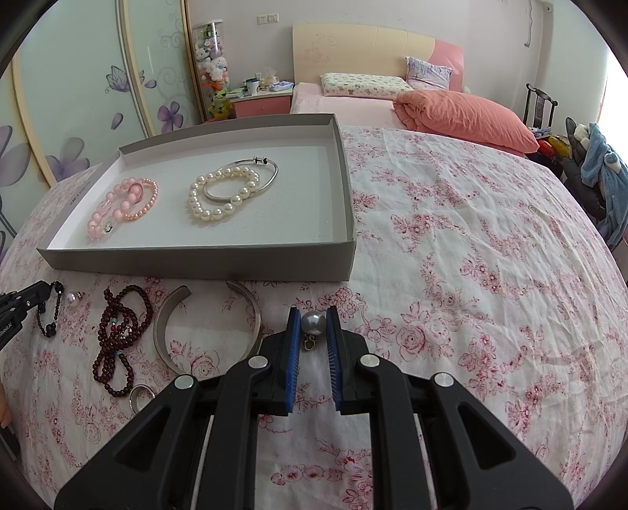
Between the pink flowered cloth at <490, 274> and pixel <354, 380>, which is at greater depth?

The pink flowered cloth at <490, 274>, it's more distant.

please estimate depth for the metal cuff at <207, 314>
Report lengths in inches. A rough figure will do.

Roughly 5 in.

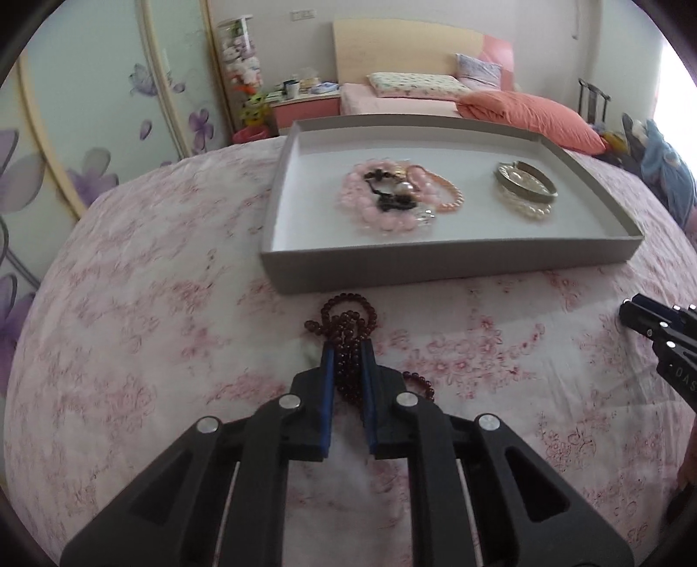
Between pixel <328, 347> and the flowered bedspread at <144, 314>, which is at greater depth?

The flowered bedspread at <144, 314>, it's more distant.

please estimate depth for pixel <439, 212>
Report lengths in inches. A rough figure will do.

Roughly 7 in.

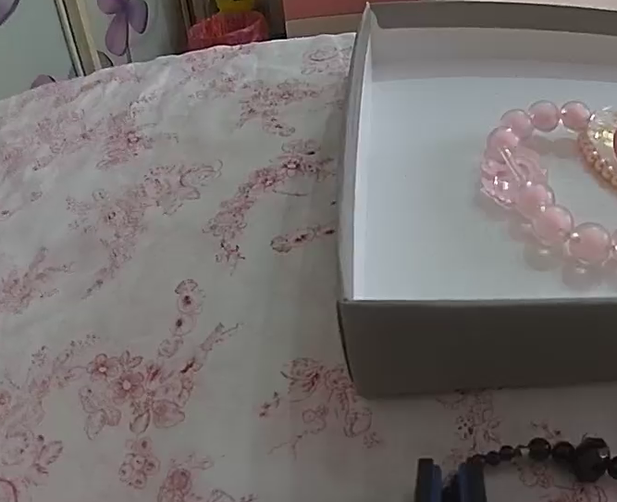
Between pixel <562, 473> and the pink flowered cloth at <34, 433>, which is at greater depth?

The pink flowered cloth at <34, 433>, it's more distant.

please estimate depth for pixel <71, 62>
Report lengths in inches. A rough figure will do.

Roughly 53 in.

